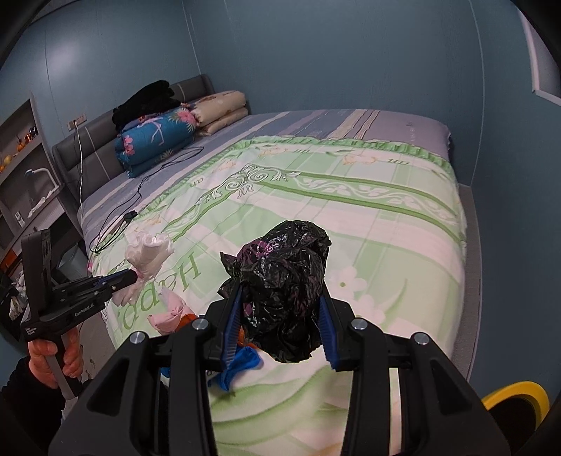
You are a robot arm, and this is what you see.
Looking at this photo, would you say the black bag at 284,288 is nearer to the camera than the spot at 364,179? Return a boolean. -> True
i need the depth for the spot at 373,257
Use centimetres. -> That's 33.3 centimetres.
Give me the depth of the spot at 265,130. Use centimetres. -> Depth: 129.5 centimetres.
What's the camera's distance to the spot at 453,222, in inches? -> Depth: 14.0 inches.
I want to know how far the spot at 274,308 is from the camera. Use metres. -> The camera is 0.097 metres from the spot at 274,308.
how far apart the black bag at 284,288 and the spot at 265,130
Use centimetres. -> About 137.1 centimetres apart.
